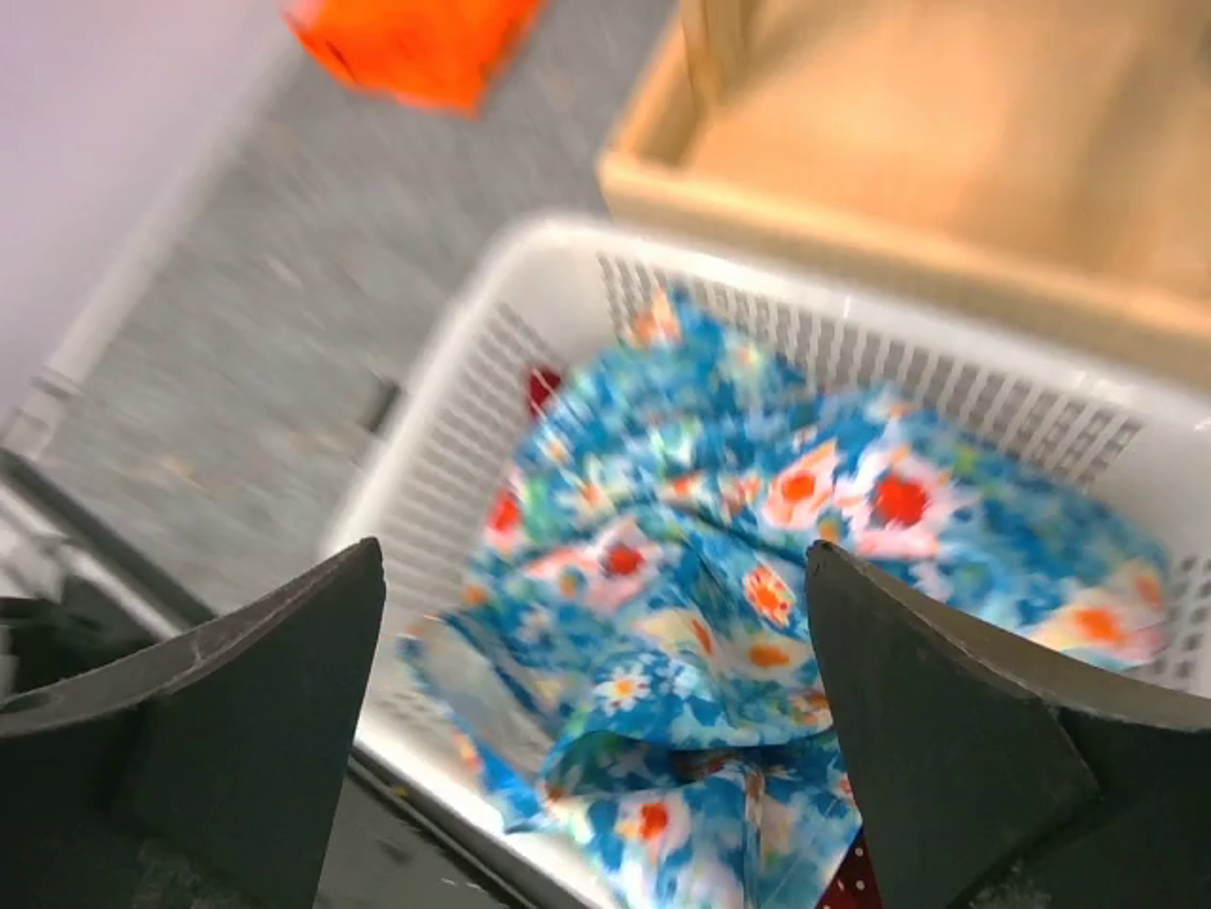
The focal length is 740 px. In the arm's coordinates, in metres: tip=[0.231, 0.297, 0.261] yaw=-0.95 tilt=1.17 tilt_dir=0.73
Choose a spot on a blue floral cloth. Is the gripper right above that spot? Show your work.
Blue floral cloth: pixel (757, 569)
Going straight down, the gripper lands at: (705, 623)
Offset right in the picture ~ 0.025 m
Offset up in the picture ~ 0.019 m
Picture right, in the arm's axes = (cos(yaw), sin(yaw)) = (cos(-0.95), sin(-0.95)) = (0.582, -0.813)
Picture up, in the arm's axes = (-sin(yaw), cos(yaw)) = (0.813, 0.582)
Move = offset right * picture right + offset up * picture up = 0.025 * (0.582, -0.813) + 0.019 * (0.813, 0.582) = (0.030, -0.009) m
Goal = tip + move = (0.231, 0.297) + (0.030, -0.009) = (0.261, 0.288) m
Length of the move = sqrt(0.030**2 + (-0.009)**2) = 0.031 m
Lined up (within 0.02 m)? 0.031 >= 0.02, so no
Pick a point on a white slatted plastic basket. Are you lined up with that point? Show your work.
White slatted plastic basket: pixel (473, 360)
Going straight down, the gripper lands at: (705, 623)
Offset right in the picture ~ -0.107 m
Offset up in the picture ~ 0.131 m
Picture right, in the arm's axes = (cos(yaw), sin(yaw)) = (cos(-0.95), sin(-0.95)) = (0.582, -0.813)
Picture up, in the arm's axes = (-sin(yaw), cos(yaw)) = (0.813, 0.582)
Move = offset right * picture right + offset up * picture up = -0.107 * (0.582, -0.813) + 0.131 * (0.813, 0.582) = (0.044, 0.163) m
Goal = tip + move = (0.231, 0.297) + (0.044, 0.163) = (0.275, 0.460) m
Length of the move = sqrt(0.044**2 + 0.163**2) = 0.169 m
Lined up (within 0.02 m)? 0.169 >= 0.02, so no
